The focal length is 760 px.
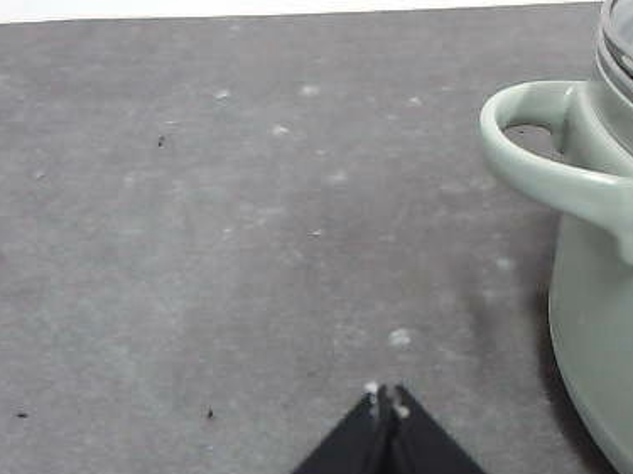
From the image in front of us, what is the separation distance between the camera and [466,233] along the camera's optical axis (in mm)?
396

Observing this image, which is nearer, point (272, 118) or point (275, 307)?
point (275, 307)

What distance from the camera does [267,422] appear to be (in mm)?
293

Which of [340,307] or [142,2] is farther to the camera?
[142,2]

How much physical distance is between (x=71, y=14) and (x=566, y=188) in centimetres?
67.8

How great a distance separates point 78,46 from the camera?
2.291 feet

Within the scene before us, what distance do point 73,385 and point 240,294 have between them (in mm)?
84

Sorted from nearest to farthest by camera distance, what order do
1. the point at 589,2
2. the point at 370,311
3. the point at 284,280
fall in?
the point at 370,311, the point at 284,280, the point at 589,2

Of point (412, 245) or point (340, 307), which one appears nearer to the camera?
point (340, 307)

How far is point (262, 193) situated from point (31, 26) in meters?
0.424

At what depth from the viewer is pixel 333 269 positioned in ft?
1.242

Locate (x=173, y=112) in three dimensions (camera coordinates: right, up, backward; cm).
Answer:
(-10.1, 8.9, -56.1)

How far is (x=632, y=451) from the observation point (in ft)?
0.722

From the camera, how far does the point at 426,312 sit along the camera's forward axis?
1.124 feet

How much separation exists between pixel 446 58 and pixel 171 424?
1.382 feet

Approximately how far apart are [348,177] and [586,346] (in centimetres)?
24.3

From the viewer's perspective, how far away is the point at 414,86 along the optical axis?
1.888ft

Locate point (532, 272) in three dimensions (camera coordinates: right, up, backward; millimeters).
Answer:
(104, -17, -362)

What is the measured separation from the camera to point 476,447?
0.897 feet

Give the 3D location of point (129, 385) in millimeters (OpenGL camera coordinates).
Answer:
(-75, -60, -317)

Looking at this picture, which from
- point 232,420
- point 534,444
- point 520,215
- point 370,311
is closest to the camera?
point 534,444

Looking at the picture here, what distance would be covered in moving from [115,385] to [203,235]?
11.6 centimetres

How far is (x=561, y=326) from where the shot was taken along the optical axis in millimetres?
258
